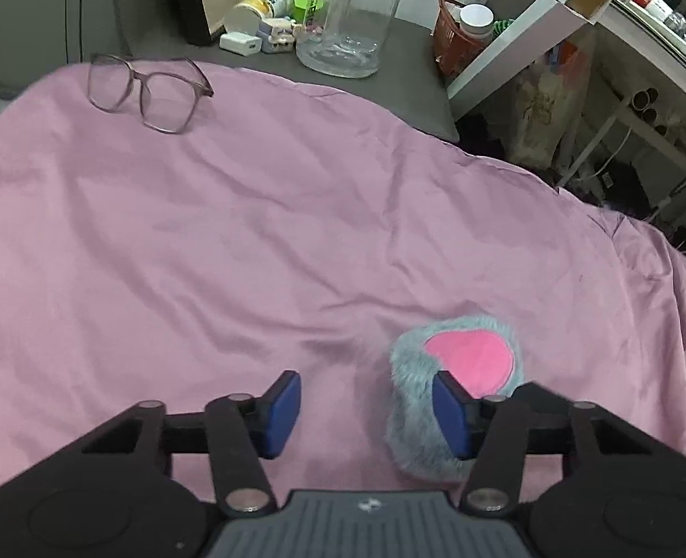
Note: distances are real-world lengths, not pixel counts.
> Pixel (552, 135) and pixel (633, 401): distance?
about 0.574 m
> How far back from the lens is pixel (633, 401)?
about 0.271 m
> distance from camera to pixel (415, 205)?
about 0.319 m
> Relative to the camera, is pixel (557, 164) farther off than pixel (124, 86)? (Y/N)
Y
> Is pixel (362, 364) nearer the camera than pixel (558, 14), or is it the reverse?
pixel (362, 364)
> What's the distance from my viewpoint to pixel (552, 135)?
about 0.675 m
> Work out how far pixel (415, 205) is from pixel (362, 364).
about 0.143 m
